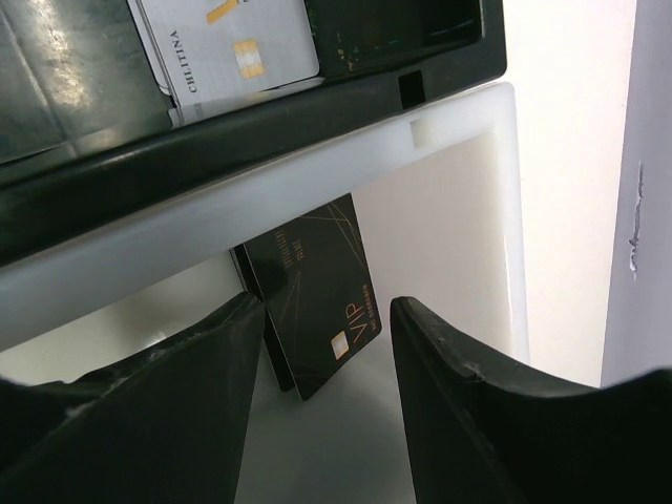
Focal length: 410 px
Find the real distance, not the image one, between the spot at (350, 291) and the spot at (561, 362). around 252mm
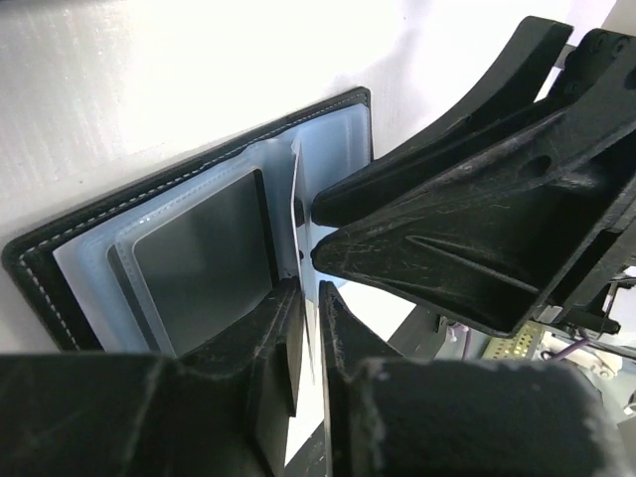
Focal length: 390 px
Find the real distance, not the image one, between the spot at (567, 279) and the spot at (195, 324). around 137mm
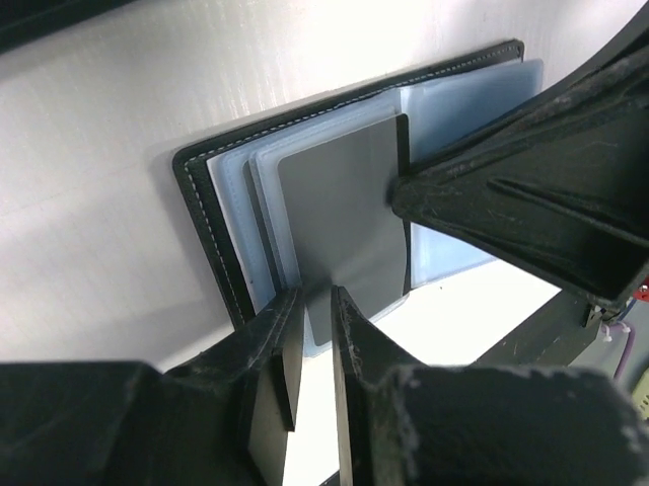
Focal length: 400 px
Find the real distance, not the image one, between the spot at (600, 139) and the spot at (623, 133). around 5mm
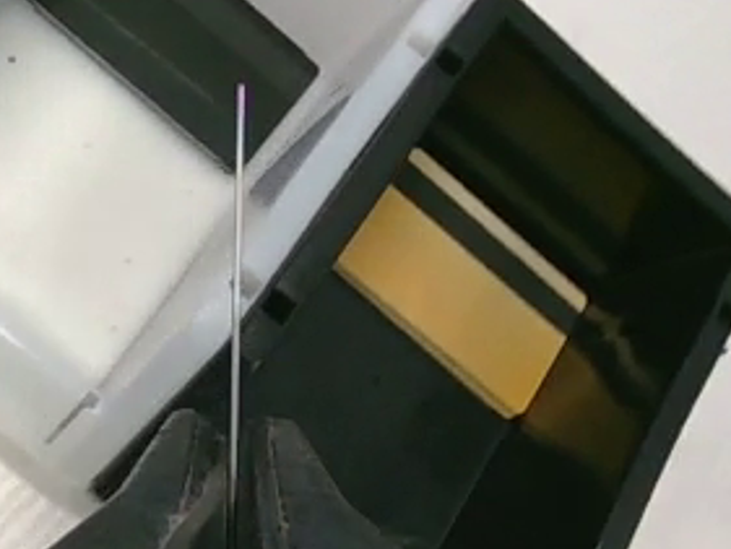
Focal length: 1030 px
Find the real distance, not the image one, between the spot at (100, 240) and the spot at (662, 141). around 174mm
